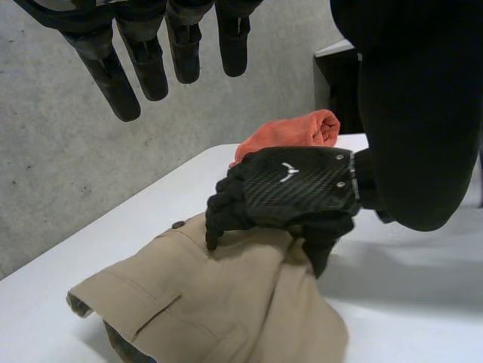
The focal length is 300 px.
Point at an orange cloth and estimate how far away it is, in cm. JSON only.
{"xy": [290, 132], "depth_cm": 63.1}
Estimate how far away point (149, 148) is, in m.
0.81
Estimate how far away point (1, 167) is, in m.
0.55
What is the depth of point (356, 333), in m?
0.26
